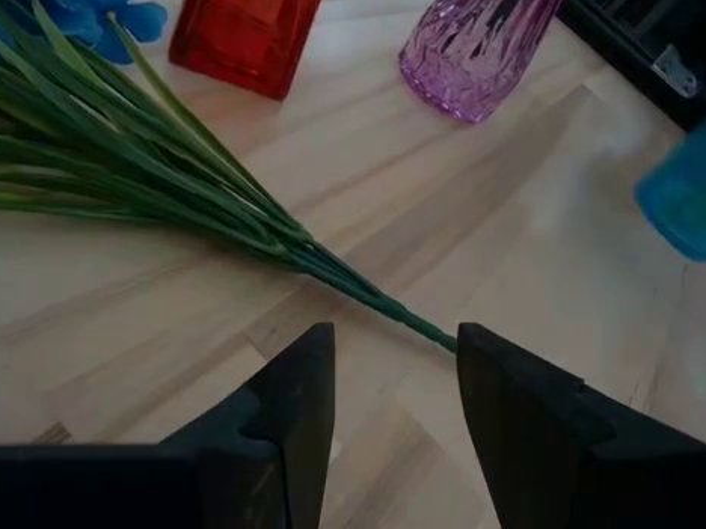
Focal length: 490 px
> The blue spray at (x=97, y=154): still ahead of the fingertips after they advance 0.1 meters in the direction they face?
no
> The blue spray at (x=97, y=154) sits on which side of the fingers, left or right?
left
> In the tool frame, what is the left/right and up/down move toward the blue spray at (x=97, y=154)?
left by 0.087 meters and up by 0.036 meters
